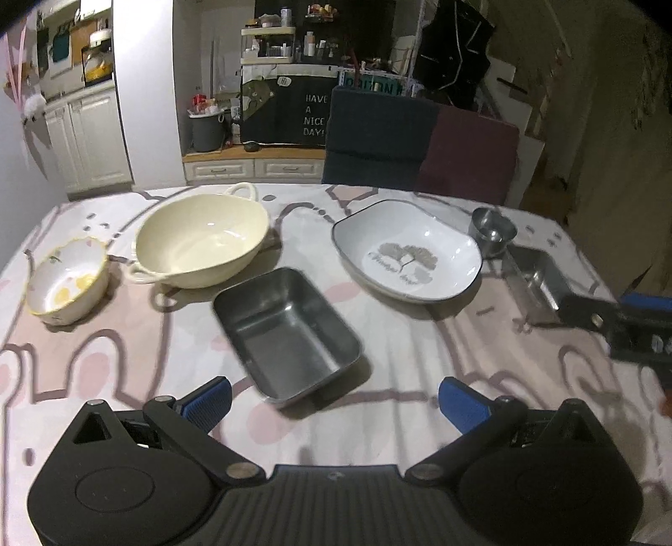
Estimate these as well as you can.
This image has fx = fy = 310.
Question: depth from camera for the point at (275, 154)
Answer in a sentence.
Answer: The camera is 1897 mm from the point at (275, 154).

Question: The point at (251, 117): less than 3000 mm from camera?
Answer: Yes

Question: Depth-wise, the point at (174, 235) or the point at (103, 273): which comes first? Answer in a sentence.
Answer: The point at (103, 273) sits closer.

Question: What's the distance to the point at (472, 439) from the camera position? Answer in a sentence.
Answer: The point at (472, 439) sits about 71 mm away.

Question: which of the point at (529, 321) and the point at (424, 225) does the camera see from farther away
Answer in a sentence.
Answer: The point at (424, 225) lies farther out.

Question: How far apart are the point at (103, 273) and the point at (174, 235) in real space, point to point? Answer in a sentence.
Answer: It comes to 120 mm.

Question: how far apart the point at (275, 154) and the point at (251, 117)
Tell me briefly.
Answer: Estimated: 317 mm.

